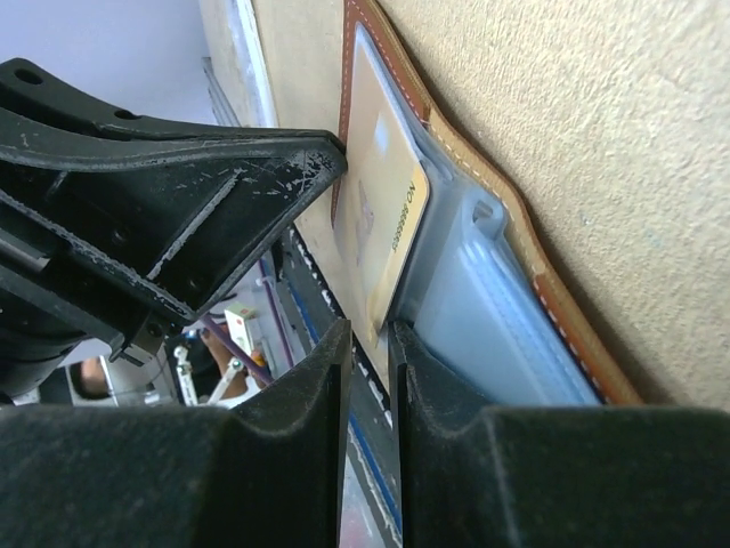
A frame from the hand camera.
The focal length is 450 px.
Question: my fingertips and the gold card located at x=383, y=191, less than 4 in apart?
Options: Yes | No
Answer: Yes

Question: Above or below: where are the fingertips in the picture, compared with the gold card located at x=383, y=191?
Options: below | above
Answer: below

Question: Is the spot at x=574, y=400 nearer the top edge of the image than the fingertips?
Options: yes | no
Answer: no

